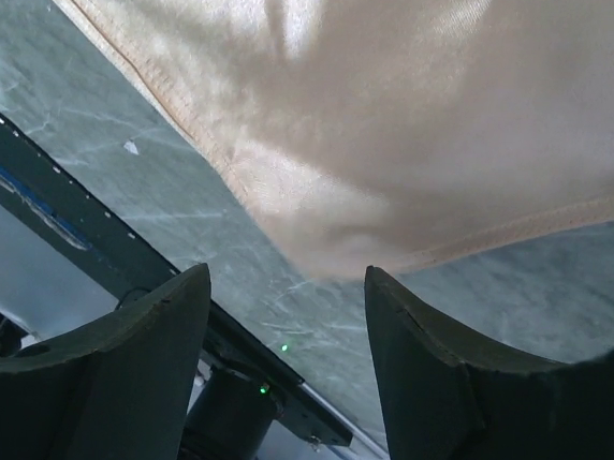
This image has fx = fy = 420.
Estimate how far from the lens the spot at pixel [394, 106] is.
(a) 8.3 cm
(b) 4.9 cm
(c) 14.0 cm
c

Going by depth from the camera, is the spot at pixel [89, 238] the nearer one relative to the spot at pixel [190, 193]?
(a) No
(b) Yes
a

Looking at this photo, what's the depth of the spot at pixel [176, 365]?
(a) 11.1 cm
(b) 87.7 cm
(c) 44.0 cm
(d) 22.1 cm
a

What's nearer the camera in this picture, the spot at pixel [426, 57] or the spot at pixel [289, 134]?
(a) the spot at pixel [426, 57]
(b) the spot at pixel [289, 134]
a

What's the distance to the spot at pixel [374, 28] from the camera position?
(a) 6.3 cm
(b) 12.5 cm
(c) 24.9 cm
b

